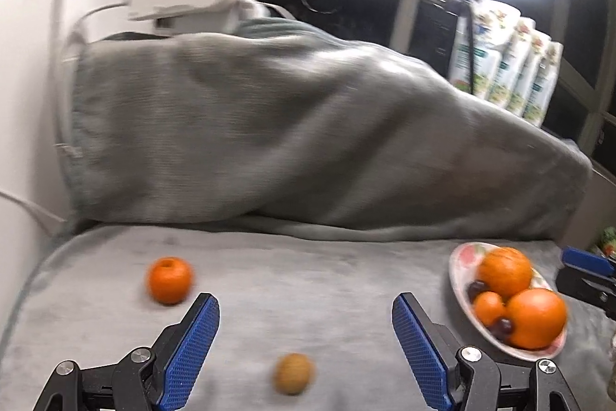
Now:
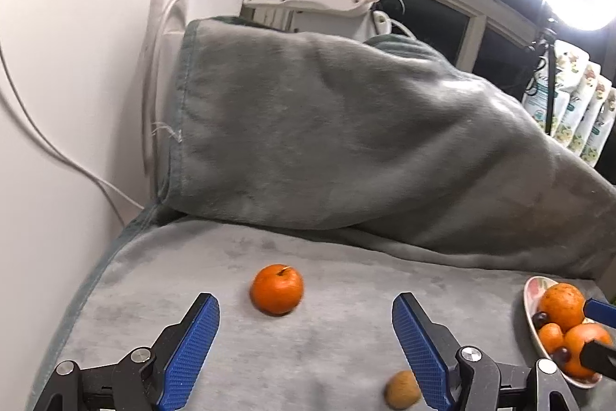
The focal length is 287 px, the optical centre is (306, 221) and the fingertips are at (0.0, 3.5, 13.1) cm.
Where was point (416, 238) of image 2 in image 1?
[324, 217]
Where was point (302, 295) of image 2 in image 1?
[193, 284]
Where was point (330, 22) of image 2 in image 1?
[201, 19]
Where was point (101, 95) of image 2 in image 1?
[13, 126]
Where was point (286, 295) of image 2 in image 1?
[172, 285]
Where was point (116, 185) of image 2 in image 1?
[38, 203]
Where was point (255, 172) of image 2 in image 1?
[151, 174]
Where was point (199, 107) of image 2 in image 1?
[93, 123]
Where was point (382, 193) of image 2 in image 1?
[267, 175]
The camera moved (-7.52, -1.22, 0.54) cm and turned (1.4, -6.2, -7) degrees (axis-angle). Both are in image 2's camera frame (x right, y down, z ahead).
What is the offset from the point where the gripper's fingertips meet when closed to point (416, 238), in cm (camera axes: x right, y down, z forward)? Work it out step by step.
In image 1: (324, 217)
Lens distortion: too large to triangulate
Depth ≈ 32.8 cm
Right of the camera ≈ 13.3 cm
Down from the camera ≈ 2.1 cm
Offset = (right, down, depth) − fingertips = (13.3, 2.1, 32.8) − (0.0, 3.5, 13.1) = (13.3, -1.4, 19.7) cm
Is that point where the fingertips would close? no
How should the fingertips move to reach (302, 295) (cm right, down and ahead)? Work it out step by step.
In image 1: (193, 284)
Lens distortion: too large to triangulate
Depth ≈ 22.3 cm
Right of the camera ≈ -0.3 cm
Down from the camera ≈ 5.9 cm
Offset = (right, down, depth) − fingertips = (-0.3, 5.9, 22.3) − (0.0, 3.5, 13.1) = (-0.3, 2.4, 9.2) cm
Is that point where the fingertips would close? no
